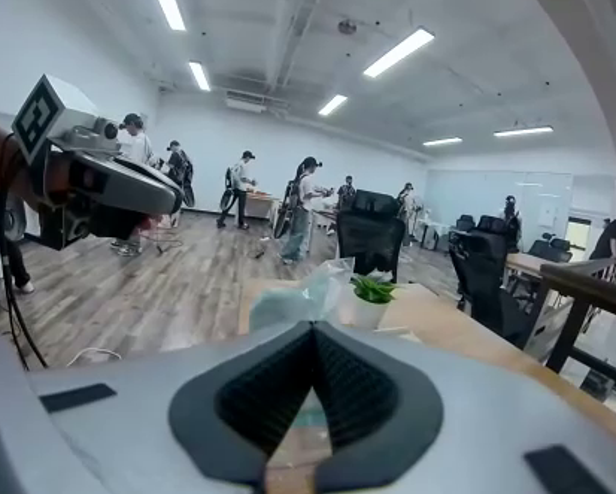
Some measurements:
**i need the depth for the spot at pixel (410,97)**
4.2 metres

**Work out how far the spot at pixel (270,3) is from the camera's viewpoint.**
1.9 metres

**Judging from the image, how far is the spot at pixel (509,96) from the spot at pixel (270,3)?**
4.9 metres

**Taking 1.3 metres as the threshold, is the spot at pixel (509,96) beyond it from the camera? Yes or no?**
Yes

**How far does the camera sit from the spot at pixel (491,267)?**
1.1 metres

